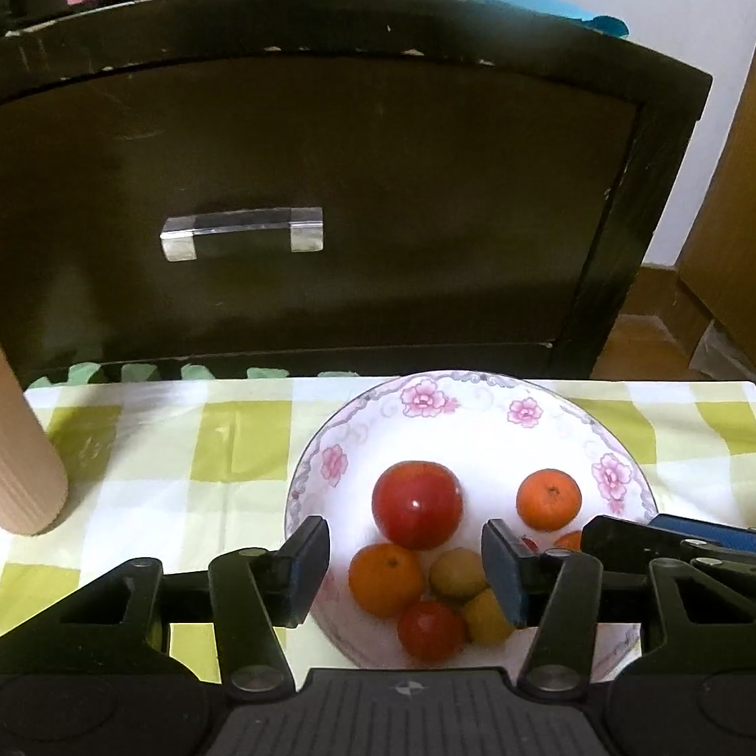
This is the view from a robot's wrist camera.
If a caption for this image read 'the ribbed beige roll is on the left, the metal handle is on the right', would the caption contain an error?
no
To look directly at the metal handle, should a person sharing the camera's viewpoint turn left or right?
left
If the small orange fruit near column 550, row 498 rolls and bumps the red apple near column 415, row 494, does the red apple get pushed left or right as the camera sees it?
left
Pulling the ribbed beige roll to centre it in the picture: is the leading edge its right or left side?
right
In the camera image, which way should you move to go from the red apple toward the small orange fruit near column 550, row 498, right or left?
right
